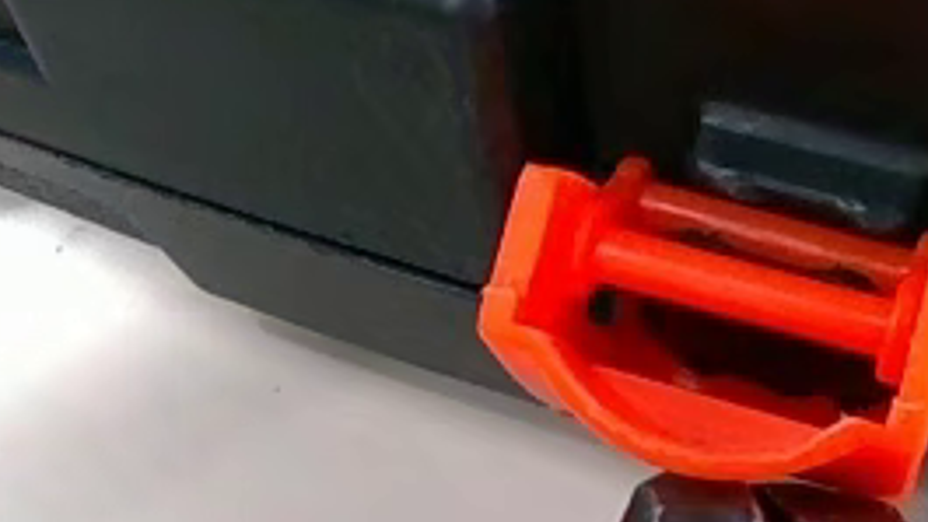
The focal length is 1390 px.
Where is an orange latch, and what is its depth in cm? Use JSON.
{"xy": [740, 324], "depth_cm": 8.6}
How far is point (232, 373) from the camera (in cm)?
13.4
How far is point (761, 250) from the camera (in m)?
0.086
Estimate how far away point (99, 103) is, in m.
0.100
